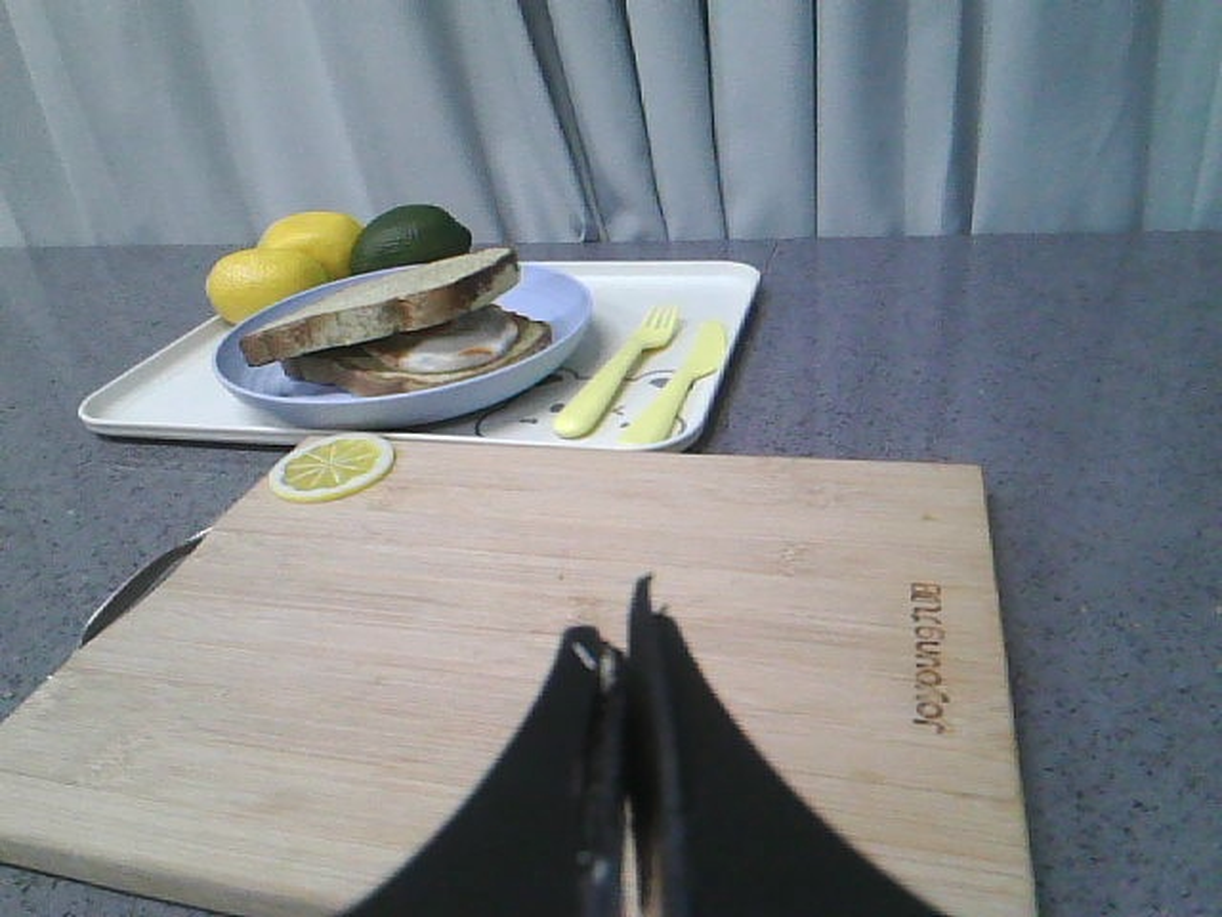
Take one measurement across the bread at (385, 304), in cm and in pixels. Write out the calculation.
Physical size ≈ 16.2 cm
Opposite edges: (242, 338), (519, 273)
Size in the image = √((519 − 242)² + (338 − 273)²) = 285 px
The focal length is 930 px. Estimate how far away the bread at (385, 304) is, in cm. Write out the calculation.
Depth = focal length × physical size ÷ size in the image = 930 × 16.2 ÷ 285 = 52.9 cm
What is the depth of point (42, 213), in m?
0.939
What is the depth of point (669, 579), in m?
0.346
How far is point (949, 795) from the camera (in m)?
0.253
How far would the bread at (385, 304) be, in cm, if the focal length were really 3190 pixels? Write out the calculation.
Depth = focal length × physical size ÷ size in the image = 3190 × 16.2 ÷ 285 = 181.3 cm
